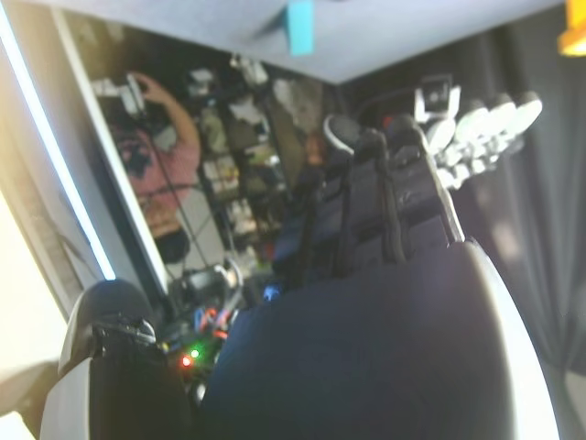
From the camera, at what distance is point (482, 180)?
2.485 feet

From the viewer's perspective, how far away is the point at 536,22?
2.029 feet

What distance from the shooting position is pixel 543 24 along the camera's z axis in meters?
0.612

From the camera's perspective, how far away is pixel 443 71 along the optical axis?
2.431ft

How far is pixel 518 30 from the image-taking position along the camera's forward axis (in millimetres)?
637
